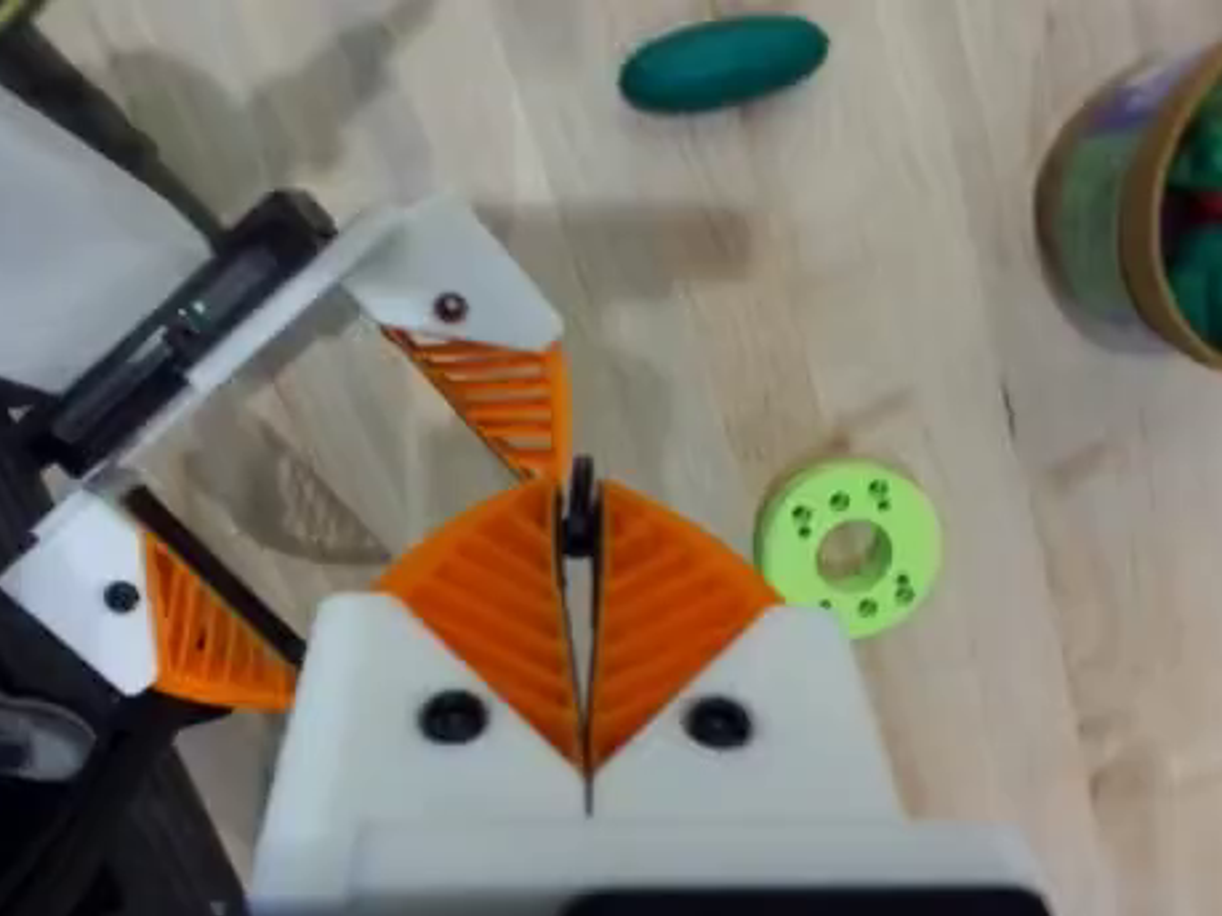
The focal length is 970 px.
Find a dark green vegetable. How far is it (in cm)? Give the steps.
Position in the image: (725, 62)
Endpoints: (619, 84), (827, 42)
Size in pixels = √((827 − 619)² + (84 − 42)²) = 212 px
Actual size ≈ 8.9 cm
Depth = focal length × actual size / size in pixels = 970 × 8.9 / 212 = 40.7 cm
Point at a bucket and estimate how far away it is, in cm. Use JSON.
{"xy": [1116, 145], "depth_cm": 39.7}
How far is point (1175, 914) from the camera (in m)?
0.57
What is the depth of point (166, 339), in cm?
25.4
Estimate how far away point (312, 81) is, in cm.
42.1
